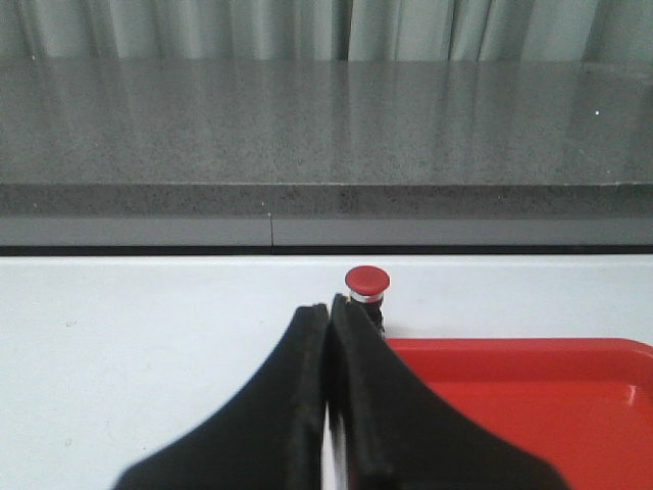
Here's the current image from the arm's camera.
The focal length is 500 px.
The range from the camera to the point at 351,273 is 0.434 meters.
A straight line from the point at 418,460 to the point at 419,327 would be 0.439 meters long.
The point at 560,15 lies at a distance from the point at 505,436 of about 0.987 meters.
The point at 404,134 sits 0.679 meters from the camera.
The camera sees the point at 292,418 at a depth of 0.072 meters.
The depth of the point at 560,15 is 1.075 meters.
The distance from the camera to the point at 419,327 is 0.487 meters.
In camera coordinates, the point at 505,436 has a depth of 0.380 meters.
